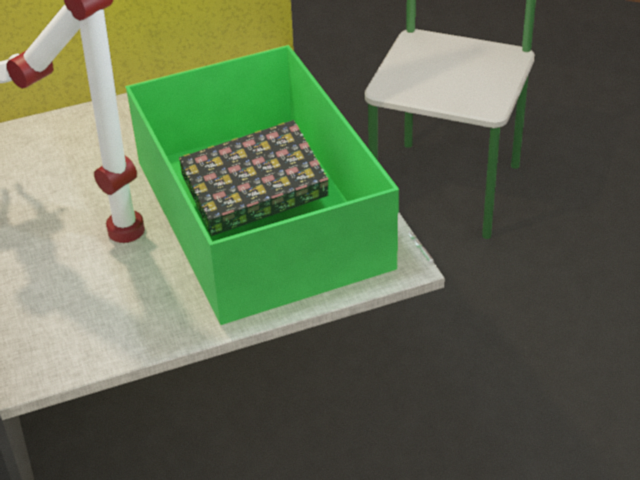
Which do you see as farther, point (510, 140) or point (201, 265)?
point (510, 140)

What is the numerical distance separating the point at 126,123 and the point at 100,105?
58.0 cm

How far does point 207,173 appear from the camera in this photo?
254.2 cm

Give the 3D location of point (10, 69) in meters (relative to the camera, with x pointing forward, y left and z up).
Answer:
(2.322, 0.618, 0.341)

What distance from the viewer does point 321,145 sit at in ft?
8.900

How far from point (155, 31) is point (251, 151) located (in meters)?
0.553

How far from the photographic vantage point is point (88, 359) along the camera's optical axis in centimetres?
231.3

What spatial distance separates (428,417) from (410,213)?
0.856 m

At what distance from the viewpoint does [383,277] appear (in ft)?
8.077

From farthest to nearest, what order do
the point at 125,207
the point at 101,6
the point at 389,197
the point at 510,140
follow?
1. the point at 510,140
2. the point at 125,207
3. the point at 389,197
4. the point at 101,6

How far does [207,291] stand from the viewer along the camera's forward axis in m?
2.400

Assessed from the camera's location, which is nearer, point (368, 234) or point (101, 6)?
point (101, 6)

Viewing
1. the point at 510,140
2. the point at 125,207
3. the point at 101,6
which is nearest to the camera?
the point at 101,6

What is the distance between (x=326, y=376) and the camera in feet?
10.711

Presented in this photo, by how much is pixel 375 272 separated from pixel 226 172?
397 mm

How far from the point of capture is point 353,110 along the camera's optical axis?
13.875 feet

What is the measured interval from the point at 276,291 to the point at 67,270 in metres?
0.479

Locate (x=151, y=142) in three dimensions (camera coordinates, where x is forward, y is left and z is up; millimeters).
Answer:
(2528, 367, 212)

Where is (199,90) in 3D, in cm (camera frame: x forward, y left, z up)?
(272.5, 28.3, 35.1)

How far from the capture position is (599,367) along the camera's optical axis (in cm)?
325.5

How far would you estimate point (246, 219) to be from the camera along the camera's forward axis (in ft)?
8.256

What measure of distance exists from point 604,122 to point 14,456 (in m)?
2.571

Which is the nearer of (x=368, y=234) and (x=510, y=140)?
(x=368, y=234)
